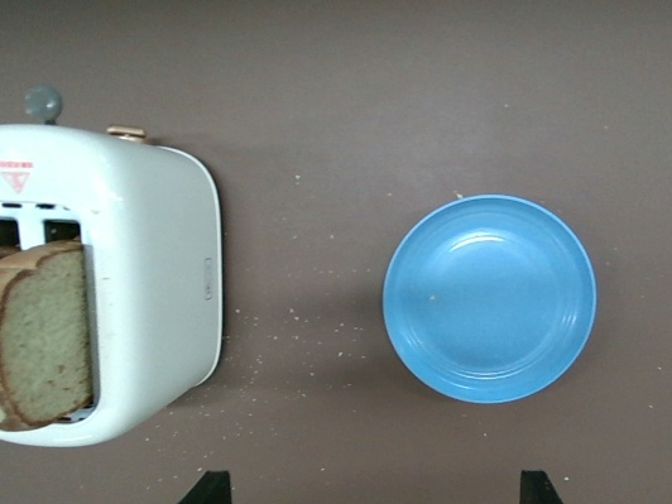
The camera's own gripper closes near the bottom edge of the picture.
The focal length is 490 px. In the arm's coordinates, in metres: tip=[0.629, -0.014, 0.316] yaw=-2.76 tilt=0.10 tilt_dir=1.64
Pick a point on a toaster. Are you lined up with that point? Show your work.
Toaster: at (139, 201)
Where the gripper would land: (408, 301)
Gap right in the image ≈ -0.177 m
Gap up in the image ≈ 0.098 m
Image right, in the arm's axes = (cos(yaw), sin(yaw)) = (cos(-2.76), sin(-2.76)) = (-0.928, -0.372)
Image up, in the arm's axes = (-sin(yaw), cos(yaw)) = (0.372, -0.928)
Move = gap right · image right + gap up · image up = -0.177 · (-0.928, -0.372) + 0.098 · (0.372, -0.928) = (0.201, -0.025) m
New position = tip + move = (0.629, -0.014) + (0.201, -0.025) = (0.830, -0.039) m
Distance to move = √(0.201² + (-0.025)²) = 0.203 m
Lined up (within 0.02 m)? 0.203 ≥ 0.02, so no
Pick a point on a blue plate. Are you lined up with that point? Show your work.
Blue plate: at (489, 297)
Where the gripper would land: (408, 301)
Gap right in the image ≈ 0.078 m
Gap up in the image ≈ 0.001 m
Image right, in the arm's axes = (cos(yaw), sin(yaw)) = (cos(-2.76), sin(-2.76)) = (-0.928, -0.372)
Image up, in the arm's axes = (-sin(yaw), cos(yaw)) = (0.372, -0.928)
Move = gap right · image right + gap up · image up = 0.078 · (-0.928, -0.372) + 0.001 · (0.372, -0.928) = (-0.072, -0.030) m
New position = tip + move = (0.629, -0.014) + (-0.072, -0.030) = (0.557, -0.044) m
Distance to move = √((-0.072)² + (-0.030)²) = 0.078 m
Lined up (within 0.02 m)? 0.078 ≥ 0.02, so no
